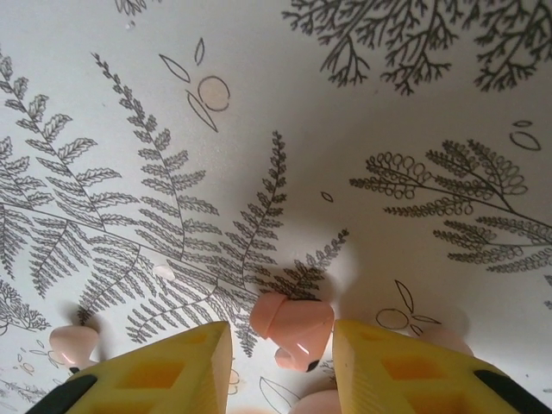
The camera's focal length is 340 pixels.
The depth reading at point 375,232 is three inches.
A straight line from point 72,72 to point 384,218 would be three inches long.
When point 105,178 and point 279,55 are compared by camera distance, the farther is point 105,178.
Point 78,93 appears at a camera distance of three inches.
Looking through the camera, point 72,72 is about three inches away.
